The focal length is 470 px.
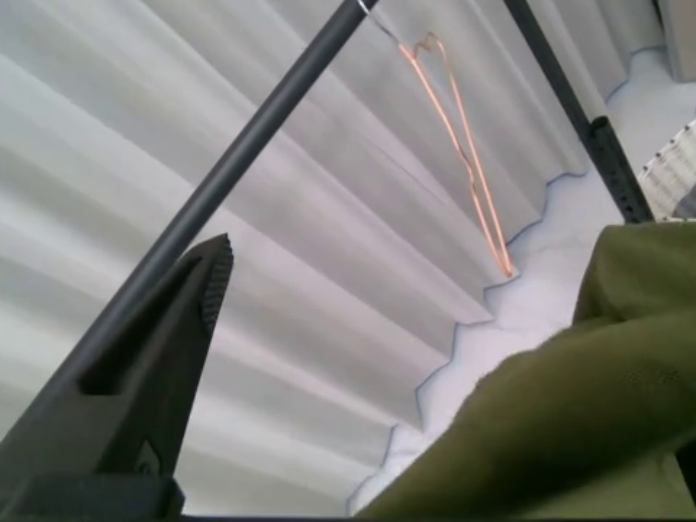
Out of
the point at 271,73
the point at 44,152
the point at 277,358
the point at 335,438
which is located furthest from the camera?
the point at 335,438

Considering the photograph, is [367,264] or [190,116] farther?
[367,264]

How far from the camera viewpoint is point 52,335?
957 millimetres

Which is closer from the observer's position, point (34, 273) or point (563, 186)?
point (34, 273)

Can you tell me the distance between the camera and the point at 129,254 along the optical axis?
0.976m

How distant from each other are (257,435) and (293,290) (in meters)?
0.409

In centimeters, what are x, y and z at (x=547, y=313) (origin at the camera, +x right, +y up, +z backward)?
(60.2, -15.9, -138.5)

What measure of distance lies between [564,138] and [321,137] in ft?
2.855

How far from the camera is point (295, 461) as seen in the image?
1.367m

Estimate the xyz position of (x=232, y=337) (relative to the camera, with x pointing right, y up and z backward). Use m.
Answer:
(-0.271, -0.181, -1.135)

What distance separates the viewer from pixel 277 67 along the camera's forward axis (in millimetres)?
1025

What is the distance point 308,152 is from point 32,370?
0.729 metres

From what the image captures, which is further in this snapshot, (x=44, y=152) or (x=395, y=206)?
(x=395, y=206)

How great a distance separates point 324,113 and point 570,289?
87.6cm

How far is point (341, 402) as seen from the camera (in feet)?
4.534

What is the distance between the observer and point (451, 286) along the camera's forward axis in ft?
4.662

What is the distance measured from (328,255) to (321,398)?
0.427 m

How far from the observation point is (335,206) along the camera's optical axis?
119.7cm

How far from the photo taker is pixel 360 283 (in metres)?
1.297

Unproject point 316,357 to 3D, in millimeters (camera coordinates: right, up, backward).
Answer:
(-82, -261, -1283)

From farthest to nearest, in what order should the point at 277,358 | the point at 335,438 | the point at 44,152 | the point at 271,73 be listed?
the point at 335,438, the point at 277,358, the point at 271,73, the point at 44,152

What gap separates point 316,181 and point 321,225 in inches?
4.52

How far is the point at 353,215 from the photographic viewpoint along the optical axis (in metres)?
1.223
